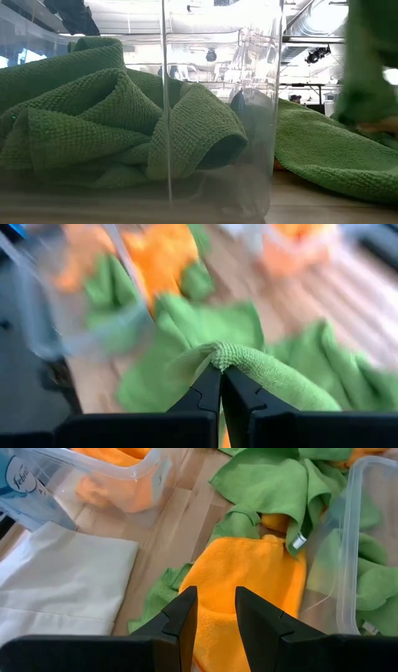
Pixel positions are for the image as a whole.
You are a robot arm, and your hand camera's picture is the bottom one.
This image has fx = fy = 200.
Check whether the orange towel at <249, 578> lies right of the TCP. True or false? True.
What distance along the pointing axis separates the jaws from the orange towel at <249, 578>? Approximately 16.4 cm.
